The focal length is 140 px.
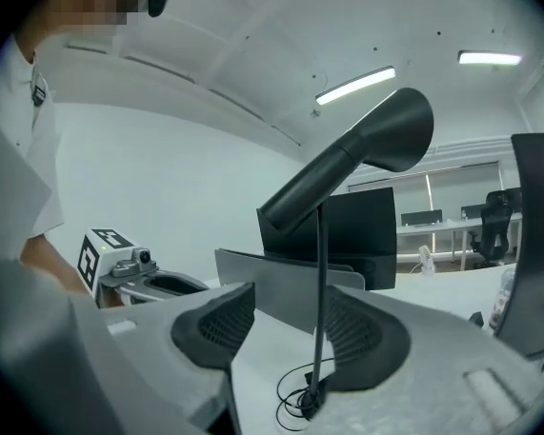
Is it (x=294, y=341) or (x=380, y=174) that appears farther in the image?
(x=380, y=174)

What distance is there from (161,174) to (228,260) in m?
1.33

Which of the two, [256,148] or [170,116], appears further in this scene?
[256,148]

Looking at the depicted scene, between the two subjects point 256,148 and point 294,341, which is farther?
point 256,148

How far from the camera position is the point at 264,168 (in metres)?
2.43

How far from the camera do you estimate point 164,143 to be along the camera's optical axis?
136.5cm

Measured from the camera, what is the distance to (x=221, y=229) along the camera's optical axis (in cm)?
174.6

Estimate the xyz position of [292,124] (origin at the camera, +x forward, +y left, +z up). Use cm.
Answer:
(297.7, -43.5, 218.1)

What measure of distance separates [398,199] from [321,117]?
2.46 m

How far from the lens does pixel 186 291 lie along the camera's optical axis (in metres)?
0.18

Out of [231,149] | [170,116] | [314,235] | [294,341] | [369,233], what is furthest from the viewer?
[231,149]

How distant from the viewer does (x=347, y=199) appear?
471 mm

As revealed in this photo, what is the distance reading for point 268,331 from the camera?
43.8cm

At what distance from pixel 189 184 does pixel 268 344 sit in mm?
1691

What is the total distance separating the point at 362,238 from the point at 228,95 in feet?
9.84

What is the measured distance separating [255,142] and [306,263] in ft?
8.31

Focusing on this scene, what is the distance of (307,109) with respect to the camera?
2.53m

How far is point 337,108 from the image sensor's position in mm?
2338

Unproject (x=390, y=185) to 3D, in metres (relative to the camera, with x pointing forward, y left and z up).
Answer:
(2.486, -2.541, 0.706)

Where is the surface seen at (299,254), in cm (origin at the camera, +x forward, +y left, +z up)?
(63.3, -12.4, -17.0)

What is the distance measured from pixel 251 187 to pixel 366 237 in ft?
6.30

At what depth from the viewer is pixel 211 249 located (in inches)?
63.90

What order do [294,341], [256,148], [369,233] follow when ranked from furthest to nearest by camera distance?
1. [256,148]
2. [369,233]
3. [294,341]
